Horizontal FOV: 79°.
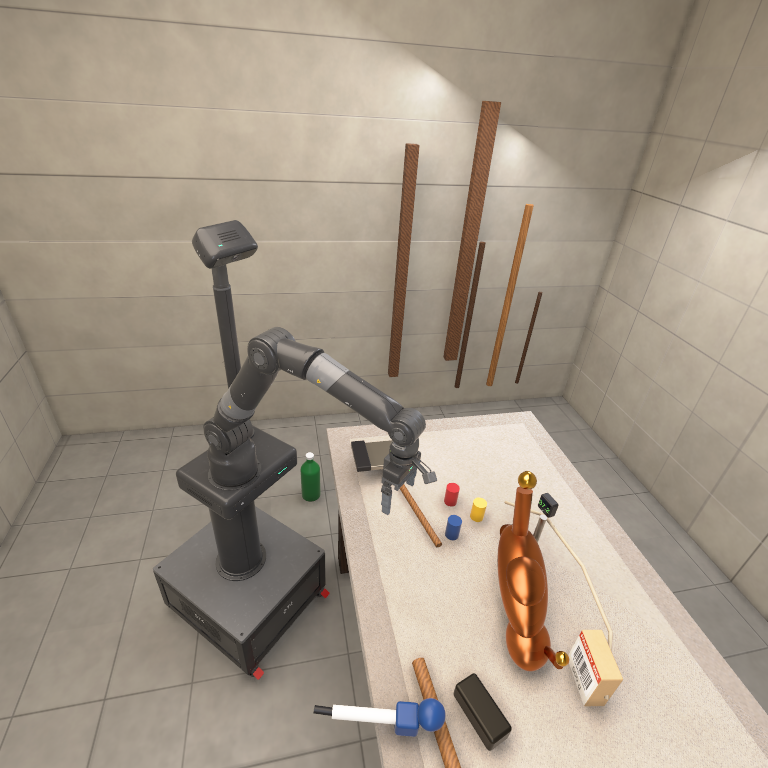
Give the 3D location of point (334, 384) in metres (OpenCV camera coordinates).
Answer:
(-0.115, 0.001, 1.075)

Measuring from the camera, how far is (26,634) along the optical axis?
1866mm

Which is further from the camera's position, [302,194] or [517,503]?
[302,194]

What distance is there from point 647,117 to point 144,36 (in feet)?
8.241

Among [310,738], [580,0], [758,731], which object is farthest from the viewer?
[580,0]

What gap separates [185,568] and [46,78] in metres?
2.097

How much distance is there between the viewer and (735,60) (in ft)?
6.831

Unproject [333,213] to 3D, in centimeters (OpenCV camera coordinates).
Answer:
(-26.9, -90.9, 245.9)

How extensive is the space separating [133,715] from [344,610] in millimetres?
839

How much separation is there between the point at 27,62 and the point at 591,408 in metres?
3.530

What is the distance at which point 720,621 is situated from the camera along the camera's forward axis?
2.095 meters

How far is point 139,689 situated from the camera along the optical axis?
172.7cm

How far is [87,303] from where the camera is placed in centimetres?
245.0

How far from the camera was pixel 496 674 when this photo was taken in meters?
1.109

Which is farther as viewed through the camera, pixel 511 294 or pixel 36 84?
pixel 511 294

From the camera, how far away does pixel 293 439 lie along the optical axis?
9.697 ft

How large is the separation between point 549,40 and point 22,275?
111.73 inches

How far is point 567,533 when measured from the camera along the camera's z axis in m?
1.477

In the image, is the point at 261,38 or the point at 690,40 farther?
the point at 690,40

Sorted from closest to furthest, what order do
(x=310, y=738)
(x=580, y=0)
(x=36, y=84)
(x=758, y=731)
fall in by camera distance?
1. (x=758, y=731)
2. (x=310, y=738)
3. (x=36, y=84)
4. (x=580, y=0)

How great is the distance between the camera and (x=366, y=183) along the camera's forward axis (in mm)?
2410

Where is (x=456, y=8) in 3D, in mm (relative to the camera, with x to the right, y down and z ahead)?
(327, -1693, 2079)

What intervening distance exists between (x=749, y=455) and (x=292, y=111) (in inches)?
104.98
